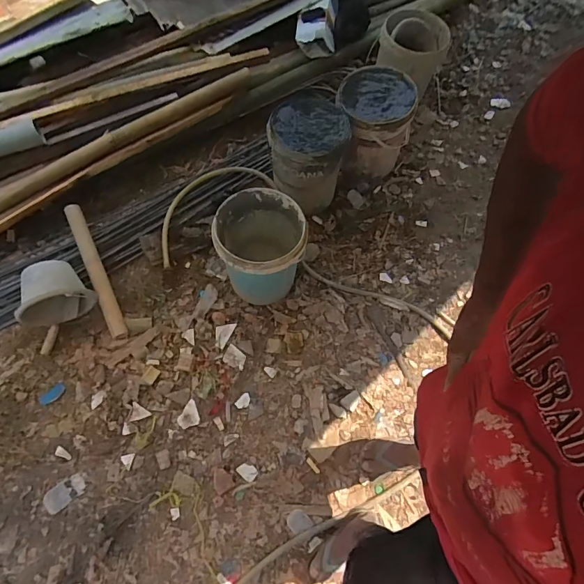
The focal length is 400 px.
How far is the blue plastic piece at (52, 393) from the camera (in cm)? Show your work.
Opposite edges: (41, 404), (65, 385)
Physical size ≈ 11.2 cm
Apparent size = √((65 − 41)² + (404 − 385)²) = 31 px
Depth = focal length × physical size ÷ apparent size = 400 × 11.2 ÷ 31 = 144.5 cm
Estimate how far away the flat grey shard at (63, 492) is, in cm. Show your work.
Opposite edges: (44, 508), (83, 478)
Physical size ≈ 16.3 cm
Apparent size = √((83 − 44)² + (508 − 478)²) = 49 px
Depth = focal length × physical size ÷ apparent size = 400 × 16.3 ÷ 49 = 133.1 cm
